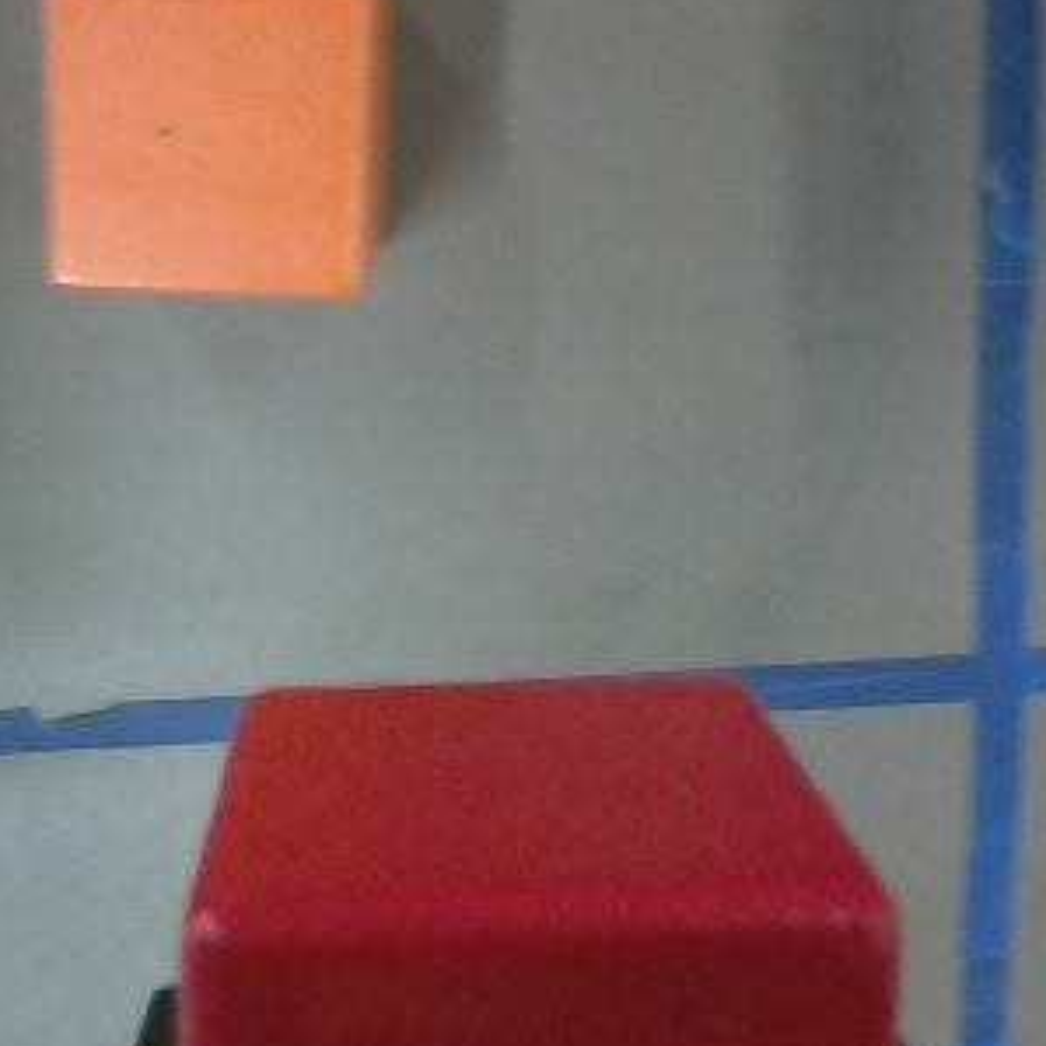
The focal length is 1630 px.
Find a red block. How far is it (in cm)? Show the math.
Location: (536, 1026)
Edge pixels: (183, 1000), (893, 1000)
Apparent span = 893 − 183 = 710 px
Actual span ≈ 5.2 cm
Depth = focal length × actual span / apparent span = 1630 × 5.2 / 710 = 11.9 cm
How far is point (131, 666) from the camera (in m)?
0.325
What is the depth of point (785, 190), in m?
0.291
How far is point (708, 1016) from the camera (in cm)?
11.7
